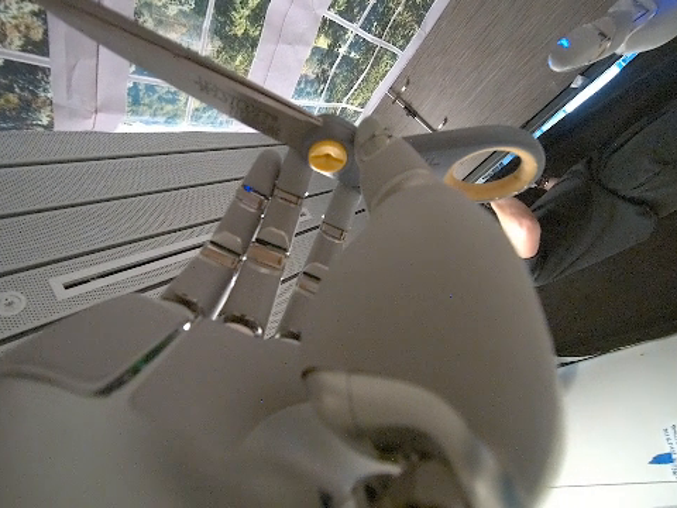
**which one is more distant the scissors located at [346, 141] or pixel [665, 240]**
pixel [665, 240]

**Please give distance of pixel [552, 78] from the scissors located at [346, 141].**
around 6.3 ft

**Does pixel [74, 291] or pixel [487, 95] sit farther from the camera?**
pixel [487, 95]

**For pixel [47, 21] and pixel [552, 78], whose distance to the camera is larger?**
pixel [552, 78]

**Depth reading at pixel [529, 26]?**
around 4.9 ft

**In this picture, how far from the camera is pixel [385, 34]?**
around 2.9 ft

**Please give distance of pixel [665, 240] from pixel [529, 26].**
around 3.7 ft

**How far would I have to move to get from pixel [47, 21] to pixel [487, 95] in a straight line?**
around 5.9 ft

